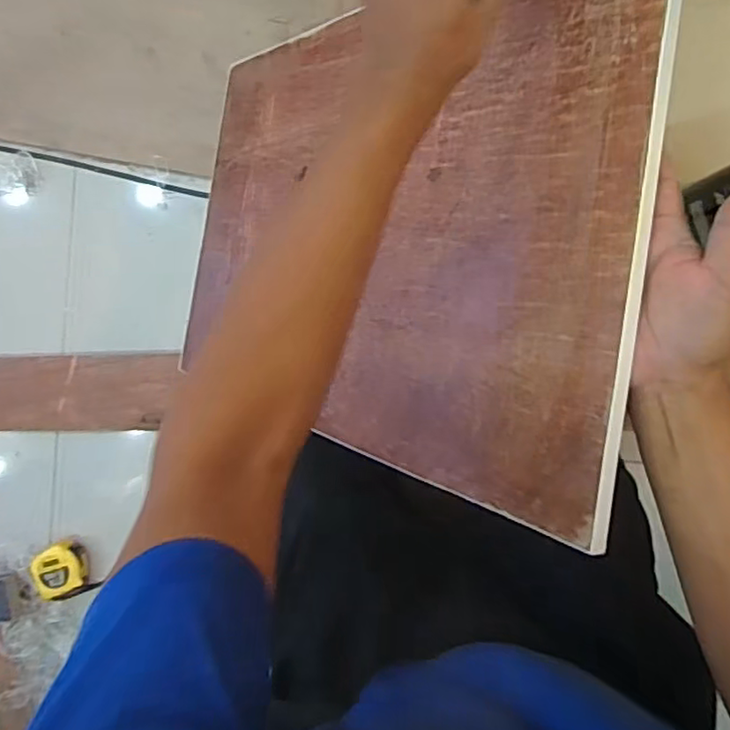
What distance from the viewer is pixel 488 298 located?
0.452 m

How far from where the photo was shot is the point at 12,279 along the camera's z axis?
1478 millimetres

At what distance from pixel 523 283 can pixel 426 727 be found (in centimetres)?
27.3

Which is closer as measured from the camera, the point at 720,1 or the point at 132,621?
the point at 132,621

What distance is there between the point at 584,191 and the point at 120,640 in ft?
1.177

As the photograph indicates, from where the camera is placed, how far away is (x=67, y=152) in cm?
85.2

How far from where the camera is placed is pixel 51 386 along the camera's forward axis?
897 mm

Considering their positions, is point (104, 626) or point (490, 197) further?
point (490, 197)

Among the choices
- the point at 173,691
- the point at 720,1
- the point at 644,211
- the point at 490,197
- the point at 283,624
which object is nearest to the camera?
the point at 173,691

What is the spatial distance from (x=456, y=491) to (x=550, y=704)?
0.446 ft

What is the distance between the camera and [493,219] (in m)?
0.452

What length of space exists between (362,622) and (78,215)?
67.7 centimetres

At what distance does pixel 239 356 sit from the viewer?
0.340m

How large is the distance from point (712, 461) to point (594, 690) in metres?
0.168

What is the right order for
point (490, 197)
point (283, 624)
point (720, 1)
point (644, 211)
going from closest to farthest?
point (644, 211) < point (490, 197) < point (283, 624) < point (720, 1)

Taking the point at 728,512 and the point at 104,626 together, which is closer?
the point at 104,626

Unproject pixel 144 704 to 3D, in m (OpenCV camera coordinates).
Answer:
(-0.082, 0.124, 0.246)

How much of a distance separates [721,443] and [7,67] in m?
1.004

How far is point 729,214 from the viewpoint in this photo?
1.141 ft

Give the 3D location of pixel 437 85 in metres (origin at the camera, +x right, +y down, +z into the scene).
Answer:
(0.044, -0.171, 0.349)

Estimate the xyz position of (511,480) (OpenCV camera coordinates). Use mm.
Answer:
(99, 75, 432)

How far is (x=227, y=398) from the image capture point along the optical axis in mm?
339

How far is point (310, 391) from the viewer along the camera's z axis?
36.7 cm
